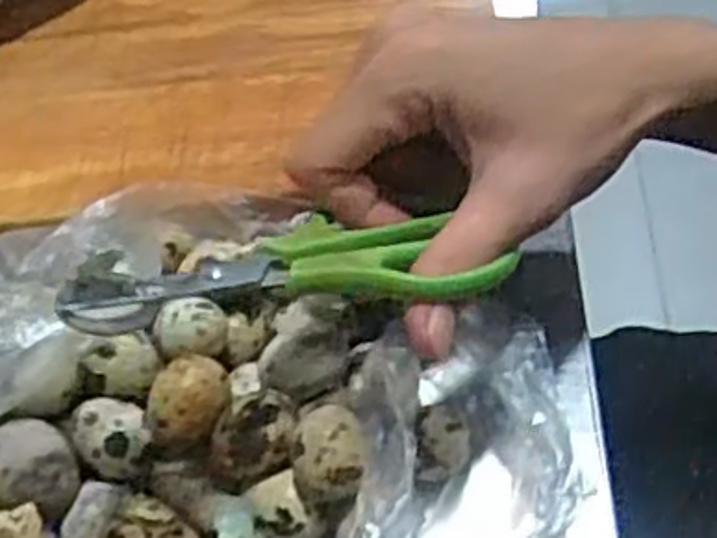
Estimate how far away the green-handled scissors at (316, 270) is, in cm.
33.4
